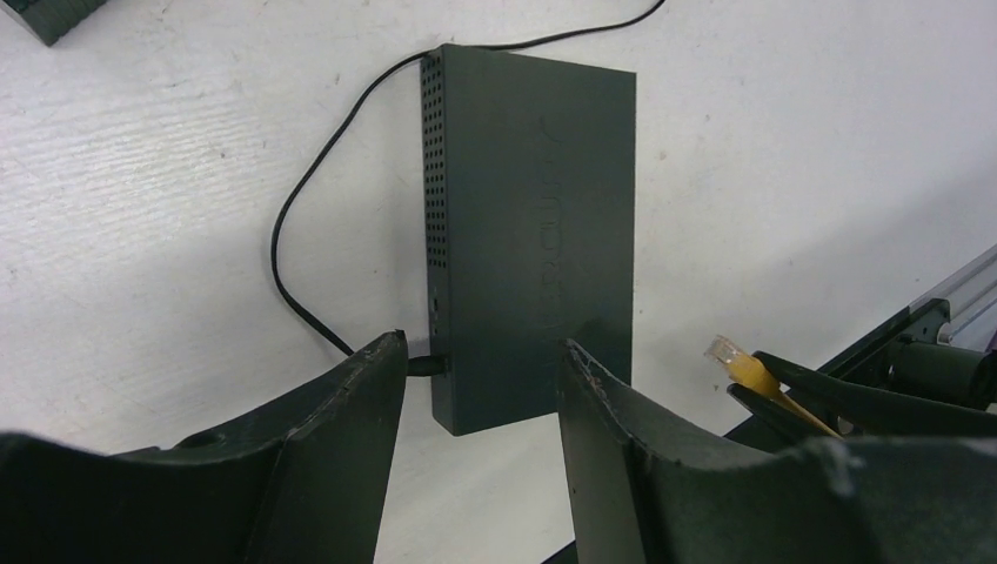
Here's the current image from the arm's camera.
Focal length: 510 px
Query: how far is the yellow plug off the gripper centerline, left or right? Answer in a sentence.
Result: Laterally, the yellow plug lies away from the gripper tips by 11.4 centimetres to the right.
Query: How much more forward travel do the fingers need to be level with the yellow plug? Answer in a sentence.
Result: Looking down the gripper's axis, the fingertips are behind the yellow plug by 3.2 centimetres.
